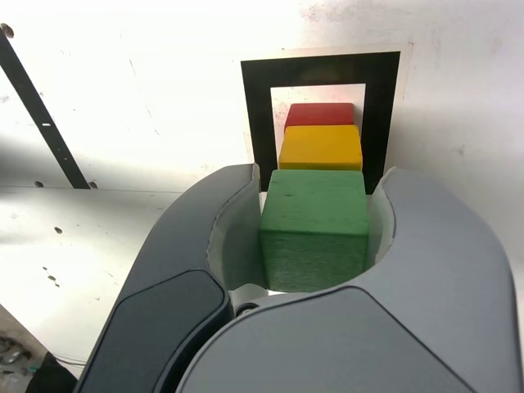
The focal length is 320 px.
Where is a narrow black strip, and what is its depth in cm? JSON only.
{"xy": [46, 119], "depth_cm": 26.8}
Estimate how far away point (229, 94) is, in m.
0.22
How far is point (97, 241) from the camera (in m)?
0.36
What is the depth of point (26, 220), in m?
0.36
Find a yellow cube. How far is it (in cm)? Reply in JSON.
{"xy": [328, 147], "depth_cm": 16.3}
